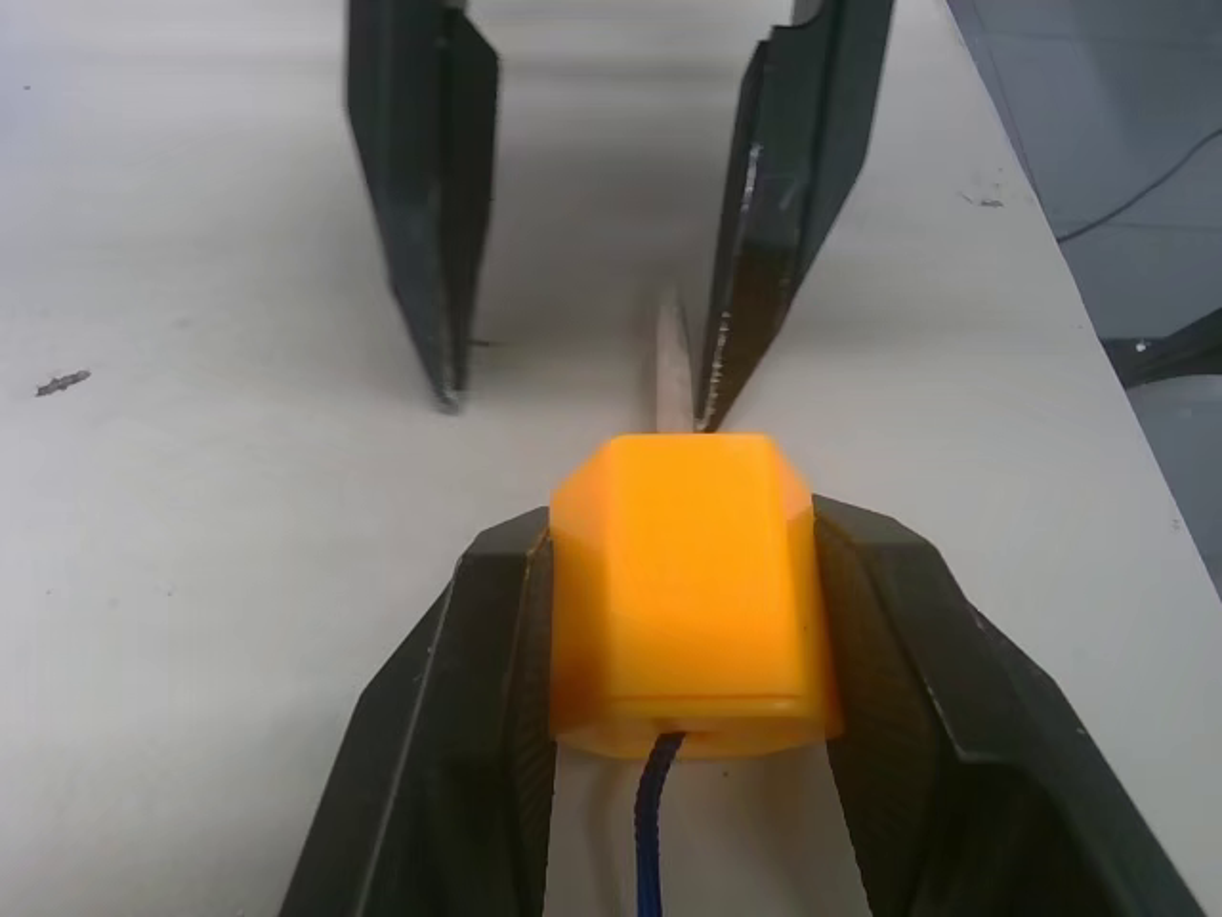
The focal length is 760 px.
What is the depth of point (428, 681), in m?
0.06
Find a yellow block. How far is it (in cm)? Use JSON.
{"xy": [690, 629], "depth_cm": 7.3}
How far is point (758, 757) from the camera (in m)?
0.09
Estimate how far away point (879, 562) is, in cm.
7.4
